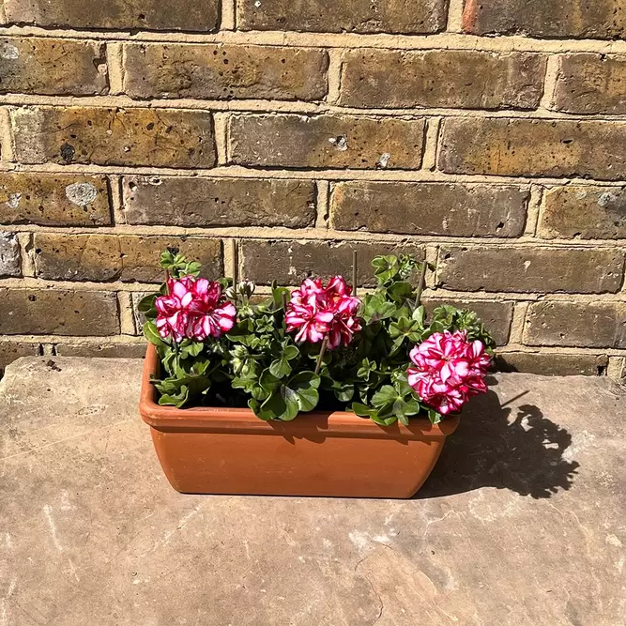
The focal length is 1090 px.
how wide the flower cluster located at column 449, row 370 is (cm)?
~8.7 cm
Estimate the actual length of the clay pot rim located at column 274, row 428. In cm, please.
~34.8 cm
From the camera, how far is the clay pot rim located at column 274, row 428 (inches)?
~48.4 in
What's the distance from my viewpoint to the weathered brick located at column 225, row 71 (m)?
~1.364 m
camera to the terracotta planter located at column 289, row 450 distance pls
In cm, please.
~125.1 cm
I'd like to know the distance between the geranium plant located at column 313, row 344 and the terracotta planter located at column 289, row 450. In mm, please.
~125 mm
